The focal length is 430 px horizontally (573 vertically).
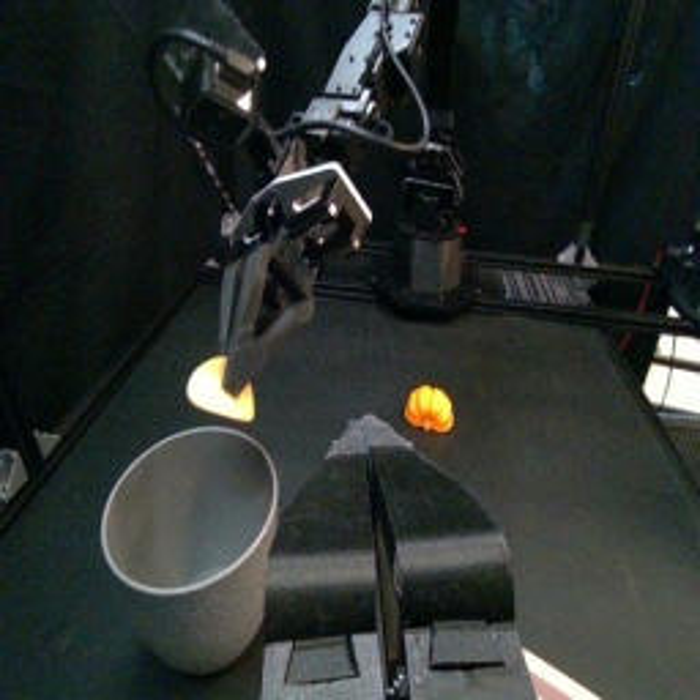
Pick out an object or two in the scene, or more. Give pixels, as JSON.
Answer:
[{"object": "cup", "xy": [192, 548]}, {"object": "chip", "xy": [220, 395]}]

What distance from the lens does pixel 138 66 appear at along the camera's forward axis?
2.370 ft
